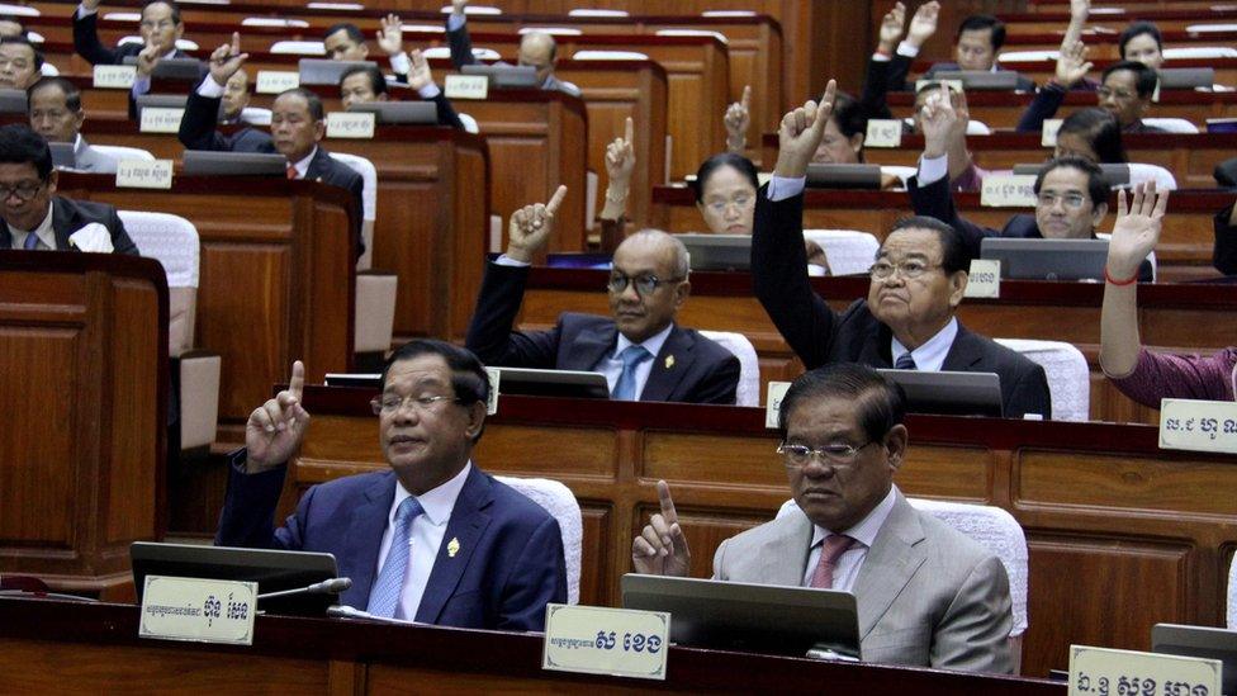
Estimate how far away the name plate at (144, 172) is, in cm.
946.9
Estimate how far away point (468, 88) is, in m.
12.797
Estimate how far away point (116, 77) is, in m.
13.609
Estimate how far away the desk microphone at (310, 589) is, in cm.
428.9
